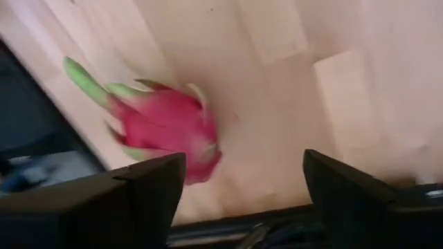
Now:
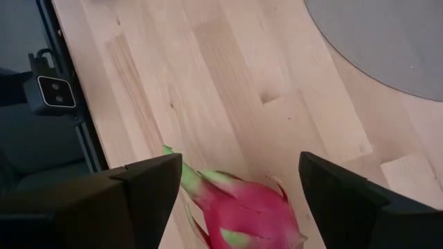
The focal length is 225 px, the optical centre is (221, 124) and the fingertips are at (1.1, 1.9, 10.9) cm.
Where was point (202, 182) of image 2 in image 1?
[111, 97]
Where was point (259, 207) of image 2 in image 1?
[162, 122]
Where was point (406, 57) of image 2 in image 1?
out of view
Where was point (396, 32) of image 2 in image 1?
out of view
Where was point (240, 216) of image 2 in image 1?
[145, 128]
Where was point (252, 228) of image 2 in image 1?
[154, 141]
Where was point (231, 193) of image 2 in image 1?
[136, 109]
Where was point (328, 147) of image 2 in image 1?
[257, 43]
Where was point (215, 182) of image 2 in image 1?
[121, 97]
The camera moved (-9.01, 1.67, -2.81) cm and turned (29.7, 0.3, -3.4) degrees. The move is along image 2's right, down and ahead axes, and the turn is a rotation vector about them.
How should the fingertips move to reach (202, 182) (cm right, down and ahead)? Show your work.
In image 1: (111, 97)
Lens distortion: small
Corrected for the turn = (111, 97) rotated by (-29.7, -0.3, 3.4) degrees = (100, 211)
Disparity in x = 100 - 202 = -102 px
Pixels from centre = 100 - 221 = -121 px
Depth = (focal length * move right - pixels from centre * move ahead) / disparity = (225 * (-9.01) - (-121) * (-2.81)) / (-102) = (-2027.25 - 340.01) / (-102) = -2367.26 / (-102) = 23.2 cm
Right of the camera = (x - centre x) * depth / focal length = (202 - 221) * 23.2 / 225 = -2.0 cm
Down from the camera = (y - centre y) * depth / focal length = (182 - 124) * 23.2 / 225 = 6.0 cm
Offset = (right, down, depth) - fingertips = (-2.0, 6.0, 23.2) - (1.1, 1.9, 10.9) = (-3.1, 4.1, 12.3) cm
Between the fingers? no
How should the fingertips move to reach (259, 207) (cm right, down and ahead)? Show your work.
In image 1: (162, 122)
Lens distortion: small
Corrected for the turn = (162, 122) rotated by (-29.7, -0.3, 3.4) degrees = (149, 245)
Disparity in x = 149 - 259 = -110 px
Pixels from centre = 149 - 221 = -72 px
Depth = (focal length * move right - pixels from centre * move ahead) / disparity = (225 * (-9.01) - (-72) * (-2.81)) / (-110) = (-2027.25 - 202.32) / (-110) = -2229.57 / (-110) = 20.3 cm
Right of the camera = (x - centre x) * depth / focal length = (259 - 221) * 20.3 / 225 = 3.4 cm
Down from the camera = (y - centre y) * depth / focal length = (207 - 124) * 20.3 / 225 = 7.5 cm
Offset = (right, down, depth) - fingertips = (3.4, 7.5, 20.3) - (1.1, 1.9, 10.9) = (2.3, 5.6, 9.4) cm
Between the fingers? no
